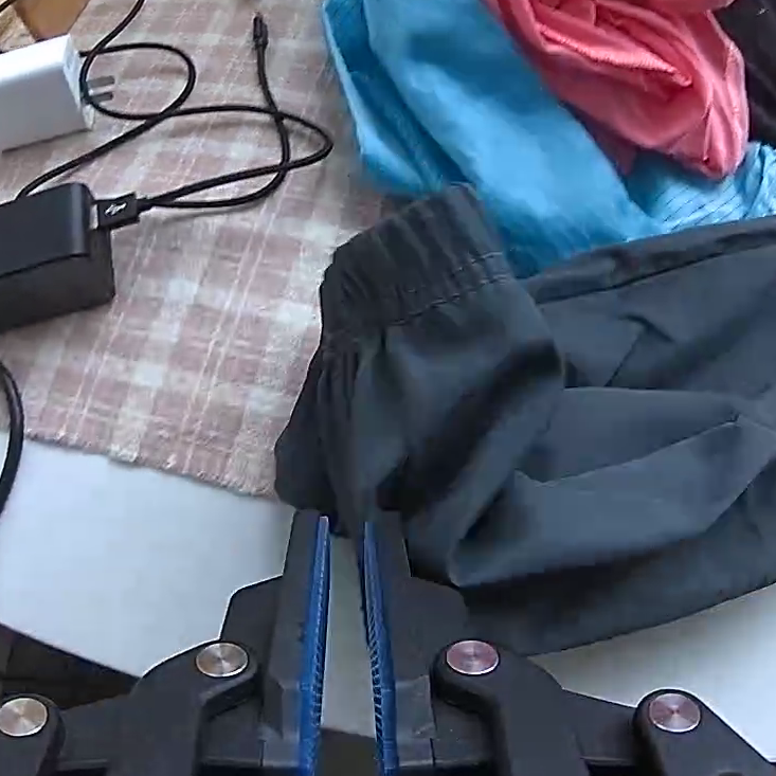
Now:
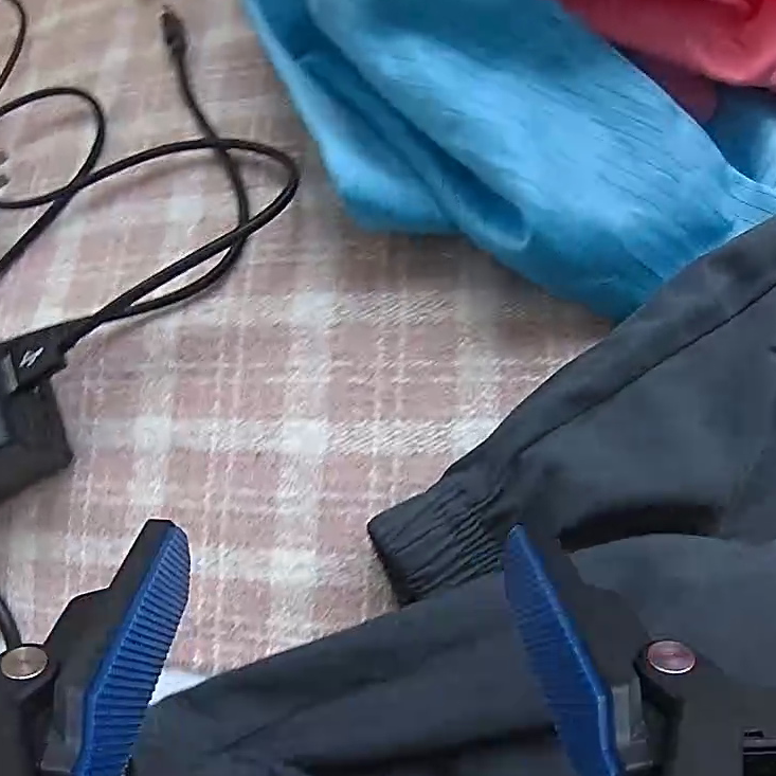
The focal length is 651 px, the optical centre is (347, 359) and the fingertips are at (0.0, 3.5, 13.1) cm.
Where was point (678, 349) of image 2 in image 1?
[561, 298]
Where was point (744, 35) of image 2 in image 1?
[657, 115]
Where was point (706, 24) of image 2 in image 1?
[630, 102]
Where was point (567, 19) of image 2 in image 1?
[535, 79]
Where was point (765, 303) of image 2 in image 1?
[635, 286]
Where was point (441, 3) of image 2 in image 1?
[457, 51]
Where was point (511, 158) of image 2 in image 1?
[478, 153]
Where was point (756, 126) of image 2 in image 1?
[658, 181]
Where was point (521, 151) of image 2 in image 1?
[485, 152]
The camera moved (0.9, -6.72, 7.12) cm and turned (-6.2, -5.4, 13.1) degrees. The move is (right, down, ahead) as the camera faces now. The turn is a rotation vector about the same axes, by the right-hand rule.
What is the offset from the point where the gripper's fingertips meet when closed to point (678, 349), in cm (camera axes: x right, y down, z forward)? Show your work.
In image 1: (561, 298)
Lens distortion: large, but it mostly cancels out here
With the camera's turn undone = (561, 298) rotated by (6.2, 5.4, -13.1) degrees = (607, 166)
Shift in y = 166 - 349 = -183 px
Pixels from centre = 166 - 359 = -193 px
Depth = (focal length * move down - pixels from centre * move ahead) / shift = (651 * (-6.72) - (-193) * 7.12) / (-183) = (-4374.72 - (-1374.16)) / (-183) = -3000.56 / (-183) = 16.4 cm
Right of the camera ~ 9.2 cm
Down from the camera ~ -0.3 cm
Offset = (right, down, depth) - fingertips = (9.2, -0.3, 16.4) - (0.0, 3.5, 13.1) = (9.2, -3.8, 3.3) cm
Between the fingers? no
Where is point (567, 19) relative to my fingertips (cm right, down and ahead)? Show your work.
In image 1: (535, 79)
Lens distortion: large, but it mostly cancels out here
With the camera's turn undone = (535, 79) rotated by (6.2, 5.4, -13.1) degrees = (532, -65)
Shift in y = -65 - 19 = -84 px
Pixels from centre = -65 - 359 = -424 px
Depth = (focal length * move down - pixels from centre * move ahead) / shift = (651 * (-6.72) - (-424) * 7.12) / (-84) = (-4374.72 - (-3018.88)) / (-84) = -1355.84 / (-84) = 16.1 cm
Right of the camera ~ 6.4 cm
Down from the camera ~ -9.8 cm
Offset = (right, down, depth) - fingertips = (6.4, -9.8, 16.1) - (0.0, 3.5, 13.1) = (6.4, -13.3, 3.0) cm
Between the fingers? no
